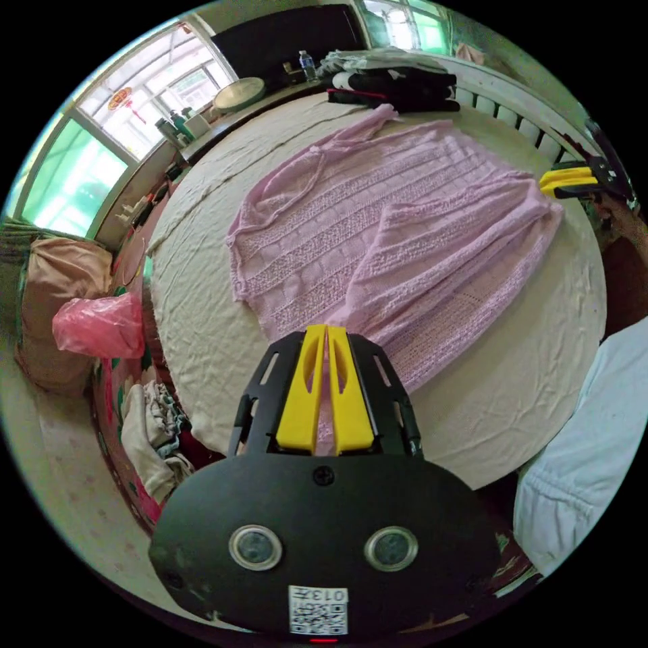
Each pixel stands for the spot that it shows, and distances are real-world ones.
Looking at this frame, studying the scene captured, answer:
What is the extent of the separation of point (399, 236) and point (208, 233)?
0.342 meters

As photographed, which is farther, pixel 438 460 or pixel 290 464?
pixel 438 460

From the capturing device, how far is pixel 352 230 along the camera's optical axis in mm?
221

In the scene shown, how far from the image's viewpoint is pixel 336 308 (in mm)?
204

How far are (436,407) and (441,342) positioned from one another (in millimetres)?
66

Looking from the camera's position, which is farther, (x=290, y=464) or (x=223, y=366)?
(x=223, y=366)

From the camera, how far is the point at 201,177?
39.7cm

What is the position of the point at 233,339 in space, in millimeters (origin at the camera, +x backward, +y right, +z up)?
(-233, -125, -16)

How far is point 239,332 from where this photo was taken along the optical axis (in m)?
0.233

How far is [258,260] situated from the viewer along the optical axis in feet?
0.790

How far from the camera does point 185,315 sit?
0.269m

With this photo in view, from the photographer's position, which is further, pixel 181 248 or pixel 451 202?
pixel 181 248

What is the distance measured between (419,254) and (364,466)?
0.195 metres

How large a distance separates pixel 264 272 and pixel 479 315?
0.259m

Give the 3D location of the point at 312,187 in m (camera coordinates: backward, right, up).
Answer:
(-0.252, -0.024, 0.220)

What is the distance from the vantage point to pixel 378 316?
0.568 feet

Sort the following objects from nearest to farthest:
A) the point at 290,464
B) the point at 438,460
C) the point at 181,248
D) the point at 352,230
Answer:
the point at 290,464, the point at 438,460, the point at 352,230, the point at 181,248

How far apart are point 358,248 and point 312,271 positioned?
0.202 ft

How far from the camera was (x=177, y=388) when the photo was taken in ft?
0.799

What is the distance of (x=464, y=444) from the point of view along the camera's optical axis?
0.483ft

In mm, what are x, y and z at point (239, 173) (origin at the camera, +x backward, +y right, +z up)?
(-334, -212, 367)

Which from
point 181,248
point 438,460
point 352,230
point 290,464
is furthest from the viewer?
point 181,248

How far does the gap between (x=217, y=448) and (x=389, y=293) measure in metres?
0.297
